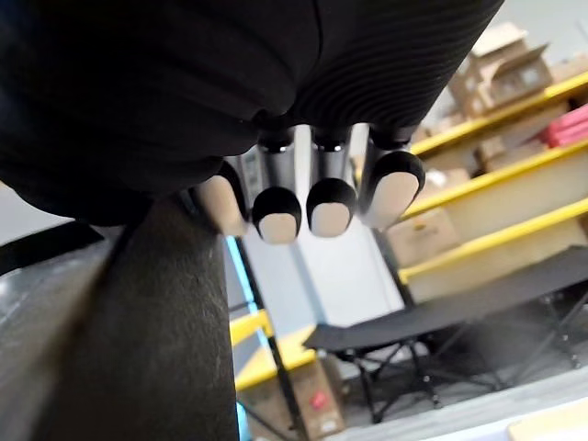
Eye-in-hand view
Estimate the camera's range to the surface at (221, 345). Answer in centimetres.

8.9 centimetres.

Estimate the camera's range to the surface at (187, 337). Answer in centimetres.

7.5 centimetres.

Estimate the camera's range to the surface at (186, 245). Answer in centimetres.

9.0 centimetres.

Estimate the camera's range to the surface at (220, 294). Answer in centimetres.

9.5 centimetres.

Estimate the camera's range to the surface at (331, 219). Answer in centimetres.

12.3 centimetres.

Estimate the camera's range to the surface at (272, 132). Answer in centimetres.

9.8 centimetres.

